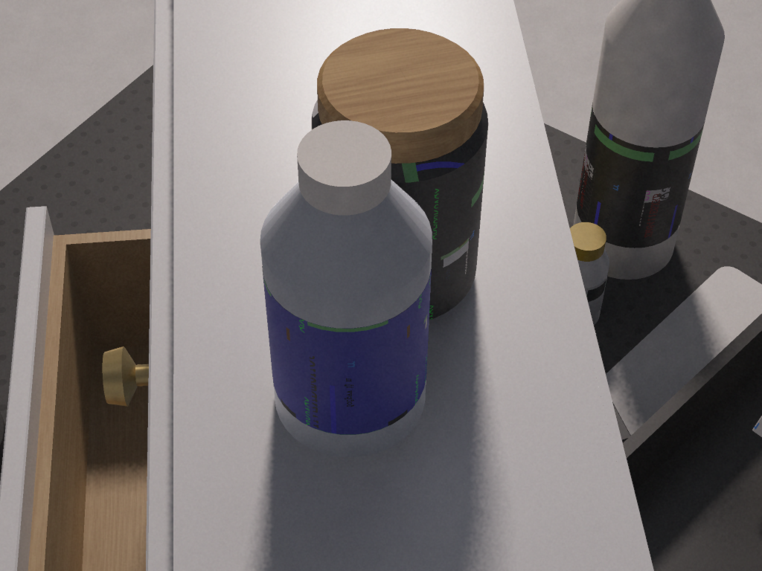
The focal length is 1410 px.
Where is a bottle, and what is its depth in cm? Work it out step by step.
Position in the image: (347, 296)
Endpoints: (264, 288), (429, 288)
Size in pixels = 429 − 264 = 165 px
Real size ≈ 5.6 cm
Distance from the camera = focal length × real size / size in pixels = 1410 × 5.6 / 165 = 47.9 cm
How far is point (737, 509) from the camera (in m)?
1.04
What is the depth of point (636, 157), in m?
1.08
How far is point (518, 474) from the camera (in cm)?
52.2
